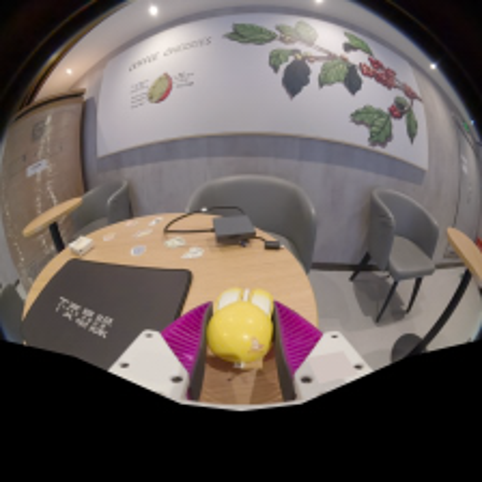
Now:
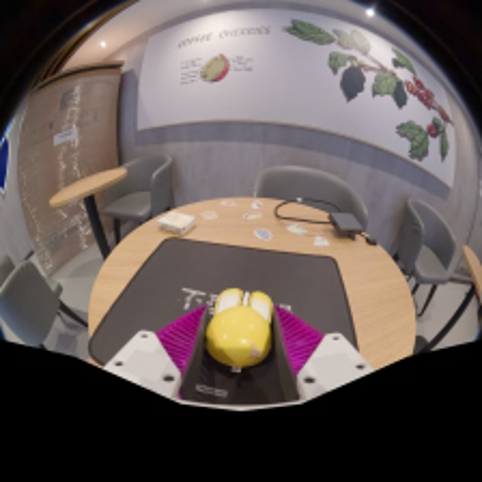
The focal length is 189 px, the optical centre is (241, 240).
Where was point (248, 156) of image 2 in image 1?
[196, 171]
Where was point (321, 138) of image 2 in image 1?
[267, 142]
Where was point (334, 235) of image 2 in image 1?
[218, 244]
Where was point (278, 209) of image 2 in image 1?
[174, 223]
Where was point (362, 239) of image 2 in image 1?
[260, 245]
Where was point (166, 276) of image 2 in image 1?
[57, 288]
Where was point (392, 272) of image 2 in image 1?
[289, 283]
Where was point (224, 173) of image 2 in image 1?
[176, 191]
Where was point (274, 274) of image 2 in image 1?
[117, 289]
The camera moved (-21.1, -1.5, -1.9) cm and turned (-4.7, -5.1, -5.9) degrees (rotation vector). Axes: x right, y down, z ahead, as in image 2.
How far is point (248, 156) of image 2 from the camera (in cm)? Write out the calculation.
Match in image 1: (196, 171)
Lens distortion: too large to triangulate
Estimated depth: about 131.2 cm
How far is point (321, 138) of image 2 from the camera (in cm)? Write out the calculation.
Match in image 1: (267, 142)
Lens distortion: too large to triangulate
Estimated depth: about 108.0 cm
